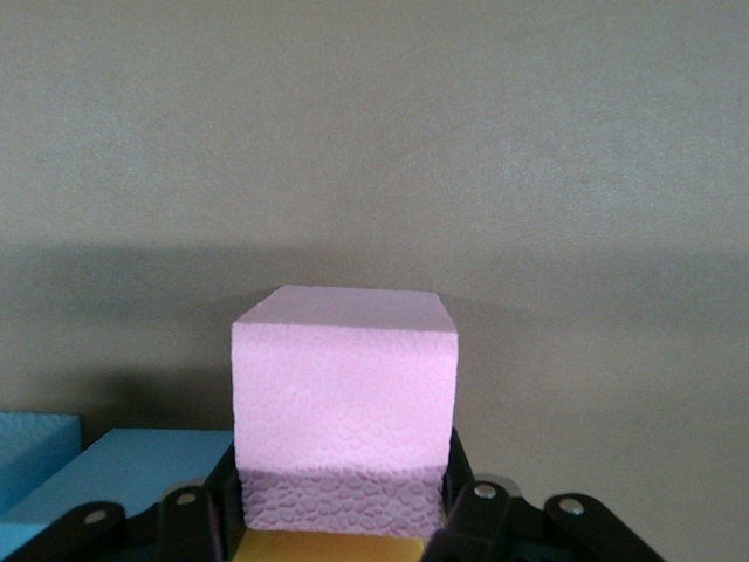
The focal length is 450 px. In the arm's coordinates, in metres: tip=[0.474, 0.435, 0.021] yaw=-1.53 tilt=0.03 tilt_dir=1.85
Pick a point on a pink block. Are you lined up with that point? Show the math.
Pink block: pixel (345, 375)
Where the gripper would land: (347, 447)
Offset right in the image ≈ 0.004 m
Offset up in the image ≈ 0.042 m
Image right, in the arm's axes = (cos(yaw), sin(yaw)) = (cos(-1.53), sin(-1.53)) = (0.041, -0.999)
Image up, in the arm's axes = (-sin(yaw), cos(yaw)) = (0.999, 0.041)
Move = offset right × image right + offset up × image up = 0.004 × (0.041, -0.999) + 0.042 × (0.999, 0.041) = (0.042, -0.002) m
Target = tip + move = (0.474, 0.435) + (0.042, -0.002) = (0.516, 0.433) m
Distance to move = √(0.042² + (-0.002)²) = 0.042 m
Lined up (within 0.02 m)? 0.042 ≥ 0.02, so no
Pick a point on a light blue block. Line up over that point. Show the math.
Light blue block: pixel (142, 463)
Where the gripper would land: (347, 447)
Offset right in the image ≈ -0.074 m
Offset up in the image ≈ -0.004 m
Image right, in the arm's axes = (cos(yaw), sin(yaw)) = (cos(-1.53), sin(-1.53)) = (0.041, -0.999)
Image up, in the arm's axes = (-sin(yaw), cos(yaw)) = (0.999, 0.041)
Move = offset right × image right + offset up × image up = -0.074 × (0.041, -0.999) + (-0.004) × (0.999, 0.041) = (-0.007, 0.074) m
Target = tip + move = (0.474, 0.435) + (-0.007, 0.074) = (0.467, 0.509) m
Distance to move = √((-0.007)² + 0.074²) = 0.074 m
Lined up before moving (within 0.02 m)? 0.074 ≥ 0.02, so no
